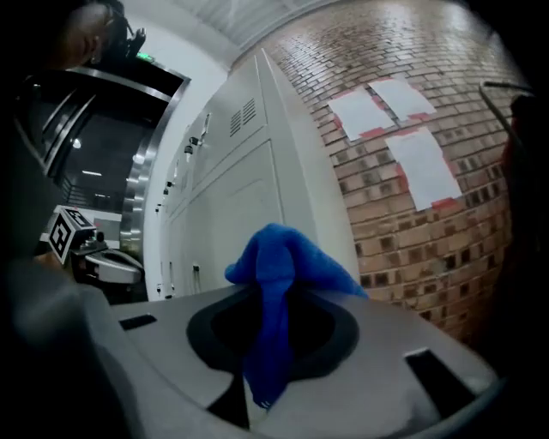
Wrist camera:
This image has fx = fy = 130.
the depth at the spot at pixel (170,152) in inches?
30.8 in
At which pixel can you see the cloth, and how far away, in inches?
(282,256), 3.6 in
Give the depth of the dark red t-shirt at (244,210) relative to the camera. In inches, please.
not in the image
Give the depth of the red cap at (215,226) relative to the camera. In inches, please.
not in this picture
